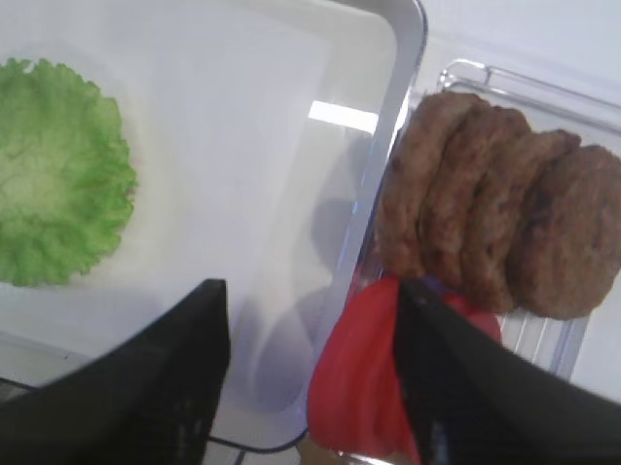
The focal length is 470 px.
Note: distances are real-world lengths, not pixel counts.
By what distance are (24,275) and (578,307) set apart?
276mm

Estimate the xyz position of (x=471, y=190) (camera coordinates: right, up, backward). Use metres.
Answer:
(0.065, 0.017, -0.191)

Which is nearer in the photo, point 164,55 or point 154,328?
point 154,328

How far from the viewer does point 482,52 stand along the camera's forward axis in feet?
0.848

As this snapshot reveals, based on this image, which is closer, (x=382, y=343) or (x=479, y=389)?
(x=479, y=389)

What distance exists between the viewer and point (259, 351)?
0.874 feet

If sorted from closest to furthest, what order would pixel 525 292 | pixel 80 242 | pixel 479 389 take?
pixel 479 389
pixel 525 292
pixel 80 242

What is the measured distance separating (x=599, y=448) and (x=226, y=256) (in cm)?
22.8

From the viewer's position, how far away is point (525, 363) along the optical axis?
80mm

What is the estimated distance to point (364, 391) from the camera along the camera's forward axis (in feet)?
0.659

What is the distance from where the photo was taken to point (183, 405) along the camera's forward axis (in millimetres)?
87

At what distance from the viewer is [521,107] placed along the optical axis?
0.261 meters

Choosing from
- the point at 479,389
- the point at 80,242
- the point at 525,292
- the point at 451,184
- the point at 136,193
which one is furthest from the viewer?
the point at 136,193

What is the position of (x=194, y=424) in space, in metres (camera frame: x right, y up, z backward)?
(-0.023, -0.037, -0.095)

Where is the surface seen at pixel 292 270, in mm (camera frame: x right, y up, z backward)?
(-10, -21, -265)

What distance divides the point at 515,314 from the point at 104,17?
28.0 centimetres

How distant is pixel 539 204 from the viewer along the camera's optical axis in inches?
7.87

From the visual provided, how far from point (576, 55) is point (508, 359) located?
24.1 cm

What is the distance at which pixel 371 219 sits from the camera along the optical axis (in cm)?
24.8

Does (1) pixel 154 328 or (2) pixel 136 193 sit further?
(2) pixel 136 193

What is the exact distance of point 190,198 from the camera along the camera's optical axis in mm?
264

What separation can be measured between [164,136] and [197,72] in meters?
0.040

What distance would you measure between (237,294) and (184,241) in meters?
0.041
